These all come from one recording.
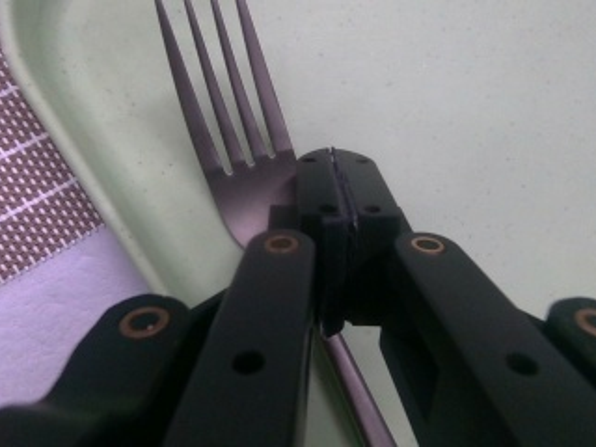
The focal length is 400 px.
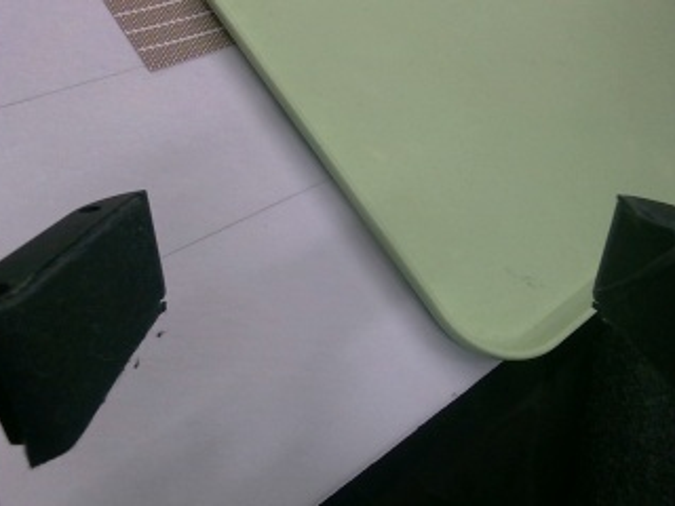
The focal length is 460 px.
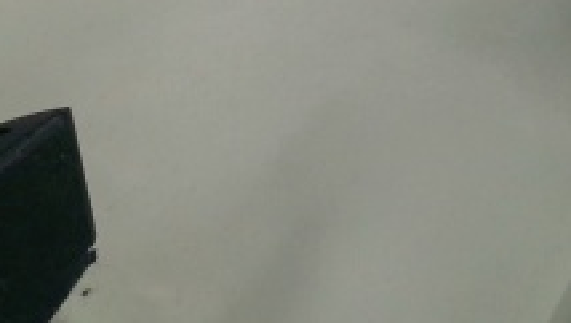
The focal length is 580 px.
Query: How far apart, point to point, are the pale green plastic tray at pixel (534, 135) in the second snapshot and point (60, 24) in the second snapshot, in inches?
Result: Roughly 9.4 inches.
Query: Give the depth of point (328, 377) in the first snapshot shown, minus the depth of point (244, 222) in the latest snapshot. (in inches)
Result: -3.4 inches.
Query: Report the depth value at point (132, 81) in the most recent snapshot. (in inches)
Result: Roughly 7.9 inches.
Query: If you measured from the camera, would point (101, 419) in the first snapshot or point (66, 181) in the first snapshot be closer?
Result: Point (101, 419) in the first snapshot.
